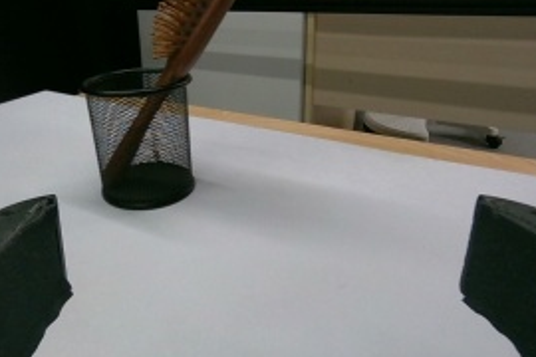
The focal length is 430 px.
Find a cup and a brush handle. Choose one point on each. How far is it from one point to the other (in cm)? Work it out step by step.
Cup: at (155, 181), depth ≈ 35.0 cm
Brush handle: at (181, 60), depth ≈ 31.4 cm
Offset across the image ≈ 9.1 cm
Depth offset = 35.0 - 31.4 = 3.6 cm
Straight-line distance = sqrt(offset across the image^2 + depth offset^2) = sqrt(9.1^2 + 3.6^2) = 9.8 cm
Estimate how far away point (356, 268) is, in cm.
27.5
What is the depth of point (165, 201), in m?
0.357
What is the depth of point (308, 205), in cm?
34.9
